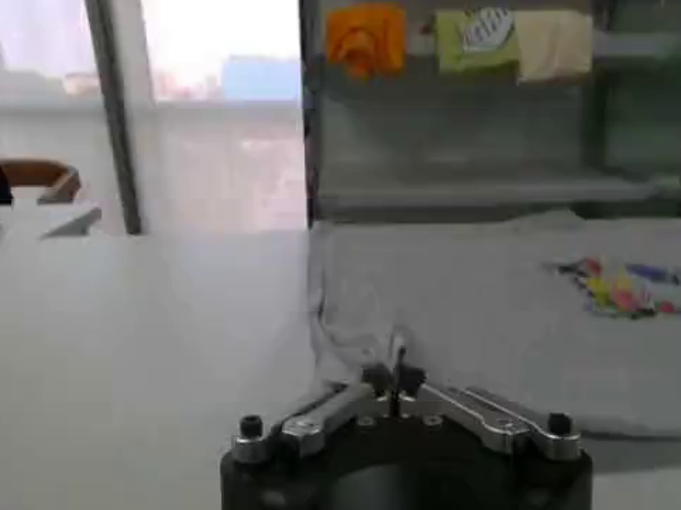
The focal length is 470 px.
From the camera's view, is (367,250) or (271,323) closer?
(271,323)

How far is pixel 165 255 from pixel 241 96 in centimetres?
125.2

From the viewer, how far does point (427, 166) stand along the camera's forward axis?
145.6 cm

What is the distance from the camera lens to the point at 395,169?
1.44m

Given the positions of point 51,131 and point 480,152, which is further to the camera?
point 51,131

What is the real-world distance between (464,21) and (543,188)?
45.8cm

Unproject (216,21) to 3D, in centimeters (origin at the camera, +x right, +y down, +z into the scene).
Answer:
(-41.8, -79.0, 159.7)

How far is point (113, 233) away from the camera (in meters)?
1.83

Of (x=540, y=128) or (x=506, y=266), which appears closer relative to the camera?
(x=506, y=266)

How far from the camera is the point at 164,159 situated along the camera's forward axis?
1745 millimetres

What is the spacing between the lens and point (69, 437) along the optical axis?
0.878 ft

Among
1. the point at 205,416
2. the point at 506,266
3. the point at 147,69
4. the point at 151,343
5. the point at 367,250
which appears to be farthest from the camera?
the point at 147,69

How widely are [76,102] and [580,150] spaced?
5.792 ft

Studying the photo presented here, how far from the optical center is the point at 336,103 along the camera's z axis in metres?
1.47

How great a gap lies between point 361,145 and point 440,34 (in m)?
0.50

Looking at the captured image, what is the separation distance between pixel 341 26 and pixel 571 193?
0.71 meters

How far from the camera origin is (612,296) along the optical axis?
42.4 centimetres

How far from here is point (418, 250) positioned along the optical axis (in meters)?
0.56

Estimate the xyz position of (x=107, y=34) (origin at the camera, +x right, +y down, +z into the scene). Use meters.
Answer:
(-0.785, -0.746, 1.608)

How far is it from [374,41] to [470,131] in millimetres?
575

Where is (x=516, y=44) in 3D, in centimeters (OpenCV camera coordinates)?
(41.6, -49.7, 107.9)

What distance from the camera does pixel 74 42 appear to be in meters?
1.63

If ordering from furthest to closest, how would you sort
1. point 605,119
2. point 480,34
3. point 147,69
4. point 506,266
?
1. point 147,69
2. point 605,119
3. point 480,34
4. point 506,266
